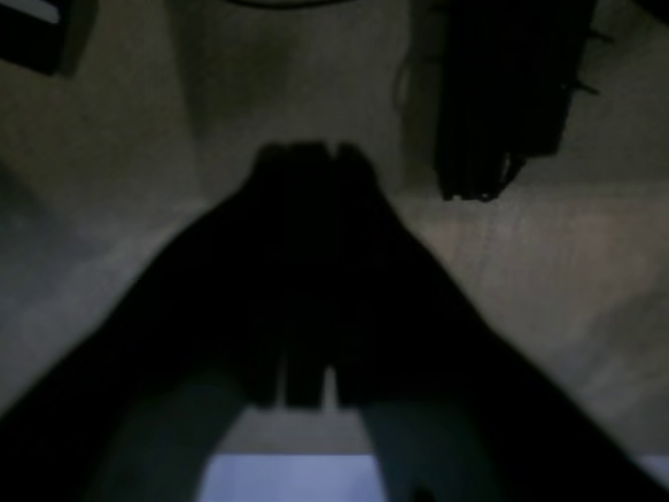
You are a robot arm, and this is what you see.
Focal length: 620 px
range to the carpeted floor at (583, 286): 98.2 cm
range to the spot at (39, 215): 84.5 cm
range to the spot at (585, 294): 99.6 cm
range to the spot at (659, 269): 95.8 cm
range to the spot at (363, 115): 73.9 cm
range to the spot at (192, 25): 65.5 cm
